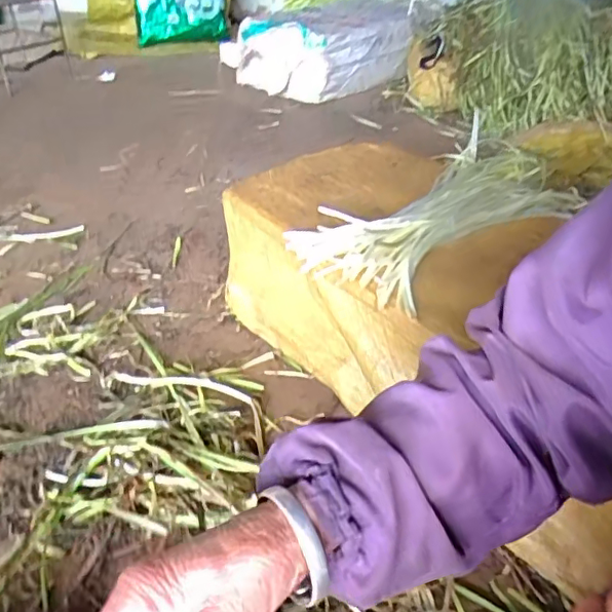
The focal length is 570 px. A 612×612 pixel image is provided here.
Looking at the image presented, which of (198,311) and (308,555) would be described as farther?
(198,311)

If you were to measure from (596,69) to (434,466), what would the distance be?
1.41 m

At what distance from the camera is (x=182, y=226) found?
111.0 centimetres

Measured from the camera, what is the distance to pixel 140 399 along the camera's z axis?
2.396 feet

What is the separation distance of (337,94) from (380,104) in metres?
0.14

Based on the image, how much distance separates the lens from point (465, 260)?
0.69 meters

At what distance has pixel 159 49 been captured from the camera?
209.2 cm

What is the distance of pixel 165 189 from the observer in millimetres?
1239

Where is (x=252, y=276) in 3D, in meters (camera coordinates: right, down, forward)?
(-0.076, -0.041, 0.813)

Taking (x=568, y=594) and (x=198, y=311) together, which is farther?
(x=198, y=311)

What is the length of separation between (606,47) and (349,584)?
152.8cm

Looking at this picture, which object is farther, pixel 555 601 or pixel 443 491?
pixel 555 601

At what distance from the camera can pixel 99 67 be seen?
6.146 feet

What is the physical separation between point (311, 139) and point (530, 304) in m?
1.26

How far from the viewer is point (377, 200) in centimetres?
83.7

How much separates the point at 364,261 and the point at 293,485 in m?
0.36

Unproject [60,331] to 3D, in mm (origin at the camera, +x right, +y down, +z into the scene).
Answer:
(-349, 36, 813)

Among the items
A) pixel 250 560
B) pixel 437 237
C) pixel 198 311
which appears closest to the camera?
pixel 250 560

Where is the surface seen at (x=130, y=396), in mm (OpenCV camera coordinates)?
(-226, 117, 739)

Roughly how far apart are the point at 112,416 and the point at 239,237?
0.966 ft

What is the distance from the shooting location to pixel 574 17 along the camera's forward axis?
144.2 cm

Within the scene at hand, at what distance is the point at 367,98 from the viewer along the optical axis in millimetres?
1769

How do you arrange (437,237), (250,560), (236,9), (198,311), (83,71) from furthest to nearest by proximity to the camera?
(236,9)
(83,71)
(198,311)
(437,237)
(250,560)
